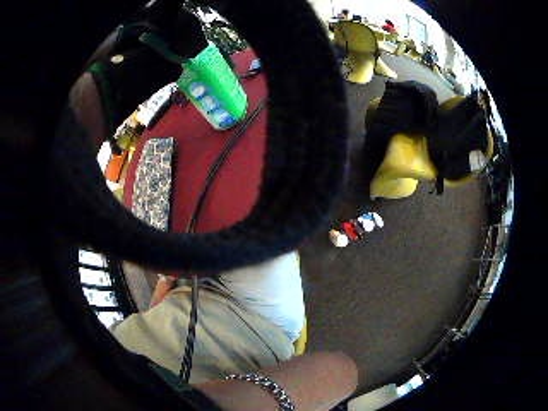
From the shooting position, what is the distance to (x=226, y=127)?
0.203m
